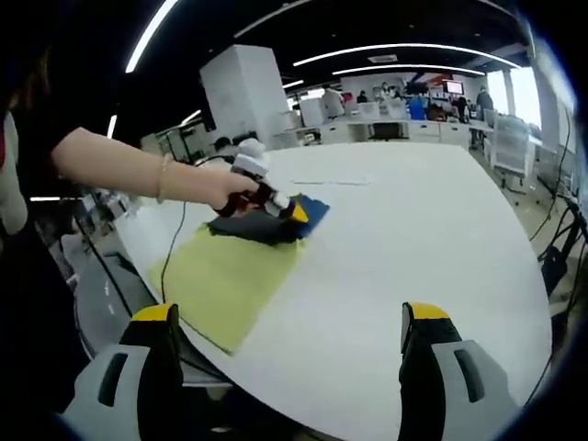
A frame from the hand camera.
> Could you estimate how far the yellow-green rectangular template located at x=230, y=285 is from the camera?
13.1 inches.
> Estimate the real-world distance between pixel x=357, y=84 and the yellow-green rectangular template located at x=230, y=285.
272.5 inches.
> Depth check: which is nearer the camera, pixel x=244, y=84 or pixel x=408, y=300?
Pixel x=408, y=300.
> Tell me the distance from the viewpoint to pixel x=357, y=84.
194.5 inches.
